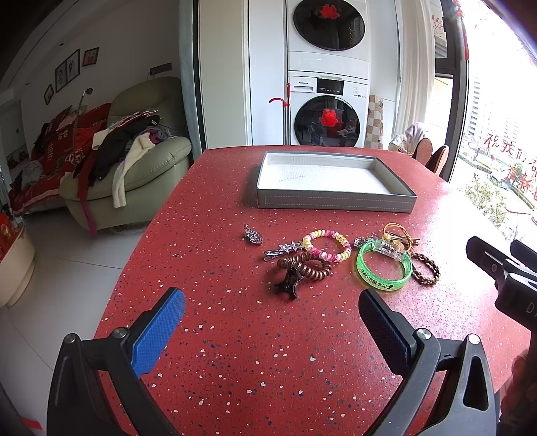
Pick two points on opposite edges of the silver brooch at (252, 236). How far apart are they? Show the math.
Real size ≈ 3.0 cm
Endpoints: (244, 231), (262, 243)
Apparent size = √((262 - 244)² + (243 - 231)²) = 22 px
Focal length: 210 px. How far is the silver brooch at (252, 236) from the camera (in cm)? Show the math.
Distance = focal length · real size / apparent size = 210 · 3.0 / 22 = 28.6 cm
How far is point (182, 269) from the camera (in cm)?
24.1
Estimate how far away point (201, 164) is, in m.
0.53
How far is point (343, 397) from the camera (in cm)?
12.0
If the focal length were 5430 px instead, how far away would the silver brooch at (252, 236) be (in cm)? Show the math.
Distance = focal length · real size / apparent size = 5430 · 3.0 / 22 = 740.5 cm
